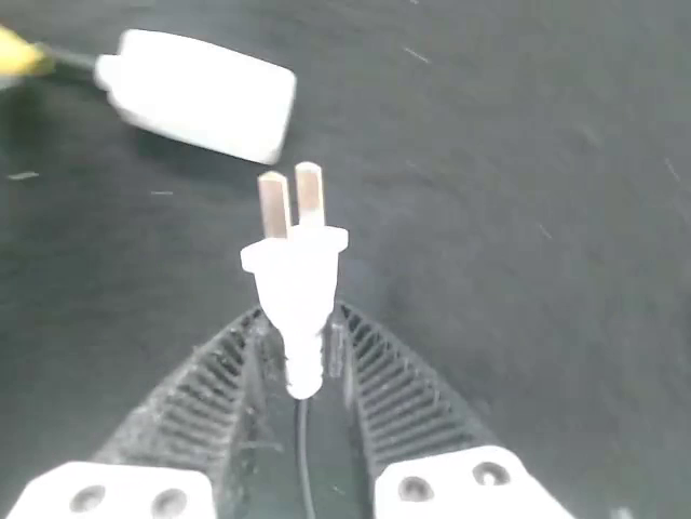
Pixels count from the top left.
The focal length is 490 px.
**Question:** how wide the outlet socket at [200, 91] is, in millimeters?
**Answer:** 33mm.

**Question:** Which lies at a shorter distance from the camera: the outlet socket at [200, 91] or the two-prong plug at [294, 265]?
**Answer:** The two-prong plug.

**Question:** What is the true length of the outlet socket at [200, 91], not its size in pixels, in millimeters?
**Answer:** 71mm.

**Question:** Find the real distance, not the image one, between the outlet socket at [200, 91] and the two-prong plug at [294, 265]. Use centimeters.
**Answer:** 8.0cm.

